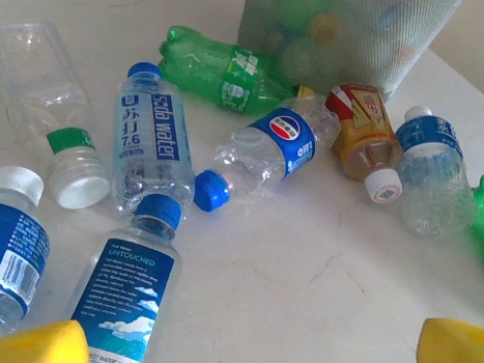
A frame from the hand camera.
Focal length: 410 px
Input: Relative to the gripper's current aim, how far over and up or down is the bin near (379, 3)? A rough figure will do.
Output: right by 120 mm and up by 65 mm
Input: From the fingertips, how far forward (along the gripper axis) is the small blue-label bottle near (431, 174)? A rough figure will do.
Output: 276 mm
Input: In gripper-forward terms, how far away is the bin near (379, 3) from the tips? A rough figure will do.
Output: 341 mm
Input: To center the gripper on the small blue-label bottle near (431, 174), go left or right?
Output: right
